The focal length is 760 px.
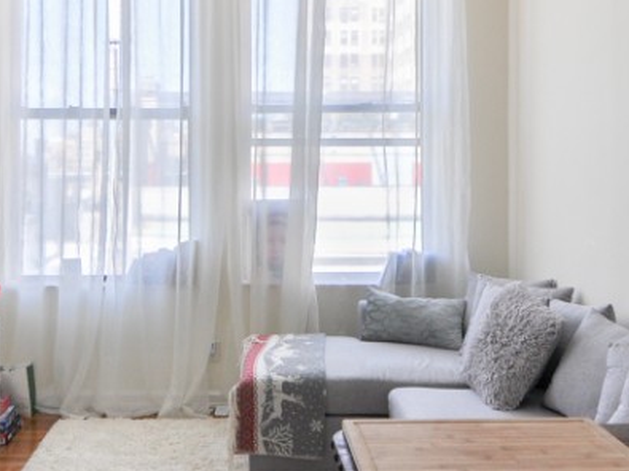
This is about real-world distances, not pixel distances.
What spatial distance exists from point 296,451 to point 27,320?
1.79 m

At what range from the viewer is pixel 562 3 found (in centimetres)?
360

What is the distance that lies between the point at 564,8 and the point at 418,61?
2.75 ft

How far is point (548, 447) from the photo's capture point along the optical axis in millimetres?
1371

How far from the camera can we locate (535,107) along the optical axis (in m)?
4.00

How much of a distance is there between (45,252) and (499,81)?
8.87ft

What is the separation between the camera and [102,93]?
4046 mm

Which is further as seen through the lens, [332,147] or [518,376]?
[332,147]

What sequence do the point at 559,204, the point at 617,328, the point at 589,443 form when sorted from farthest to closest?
the point at 559,204 → the point at 617,328 → the point at 589,443

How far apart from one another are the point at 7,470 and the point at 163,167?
5.53 feet

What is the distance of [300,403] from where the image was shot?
134 inches

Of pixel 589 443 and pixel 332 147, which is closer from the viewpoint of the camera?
pixel 589 443

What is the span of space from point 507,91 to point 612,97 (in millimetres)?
1205

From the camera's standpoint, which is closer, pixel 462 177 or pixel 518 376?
pixel 518 376

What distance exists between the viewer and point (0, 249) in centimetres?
414

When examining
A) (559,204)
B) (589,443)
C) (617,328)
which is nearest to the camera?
(589,443)

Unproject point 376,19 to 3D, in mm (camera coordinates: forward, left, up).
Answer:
(4130, -332, 1188)

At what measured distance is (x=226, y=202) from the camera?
416 centimetres

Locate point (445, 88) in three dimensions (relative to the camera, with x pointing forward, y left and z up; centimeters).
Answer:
(419, -70, 81)

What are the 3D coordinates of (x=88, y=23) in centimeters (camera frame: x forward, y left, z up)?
(401, 124, 117)

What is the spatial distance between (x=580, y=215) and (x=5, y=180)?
2.94 metres

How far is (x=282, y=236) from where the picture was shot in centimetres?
421

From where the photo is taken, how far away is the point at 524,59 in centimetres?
412
